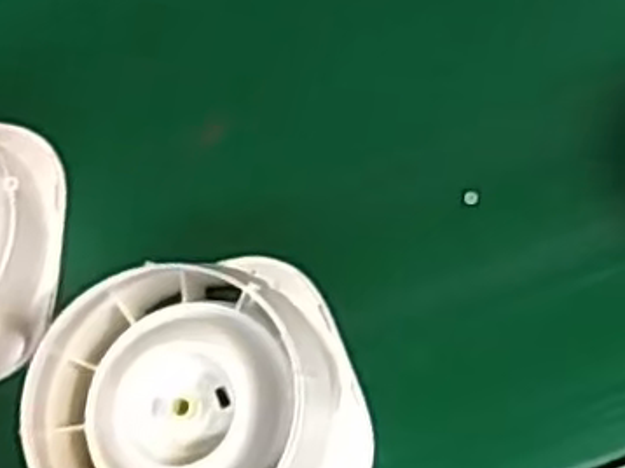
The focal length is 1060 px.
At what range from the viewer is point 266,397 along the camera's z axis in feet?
1.562

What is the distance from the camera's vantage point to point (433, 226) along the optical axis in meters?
0.543

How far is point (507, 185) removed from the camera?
1.753 feet

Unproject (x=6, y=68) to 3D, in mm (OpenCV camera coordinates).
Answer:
(-174, -95, 619)

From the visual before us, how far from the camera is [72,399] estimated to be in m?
0.511

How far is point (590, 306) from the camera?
0.507m

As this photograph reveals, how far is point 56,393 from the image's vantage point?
0.506 metres

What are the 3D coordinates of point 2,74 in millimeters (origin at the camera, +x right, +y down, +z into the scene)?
(-176, -92, 619)

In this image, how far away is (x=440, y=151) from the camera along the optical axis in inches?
21.80

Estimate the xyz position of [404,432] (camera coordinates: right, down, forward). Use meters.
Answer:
(0.045, 0.095, 0.521)

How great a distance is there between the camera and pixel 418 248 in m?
0.542

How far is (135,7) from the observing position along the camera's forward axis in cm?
61.9
